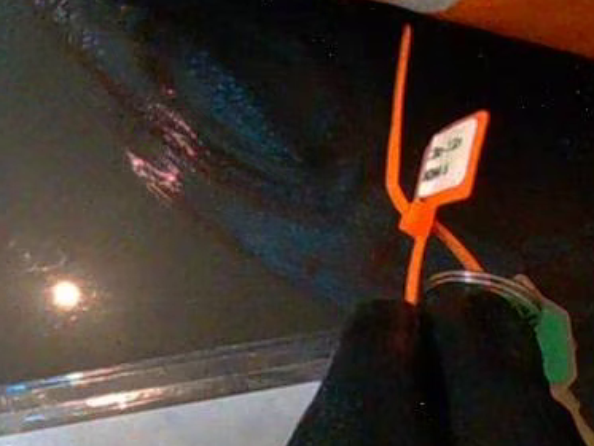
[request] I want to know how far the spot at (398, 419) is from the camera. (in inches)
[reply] About 2.5 in.
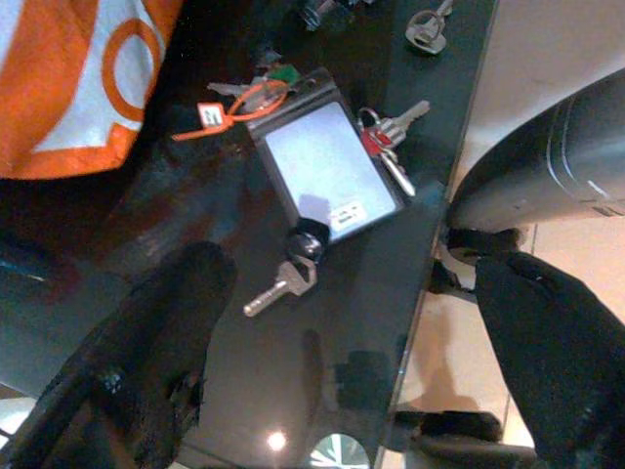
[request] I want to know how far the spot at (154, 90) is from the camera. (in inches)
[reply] About 11.2 in.
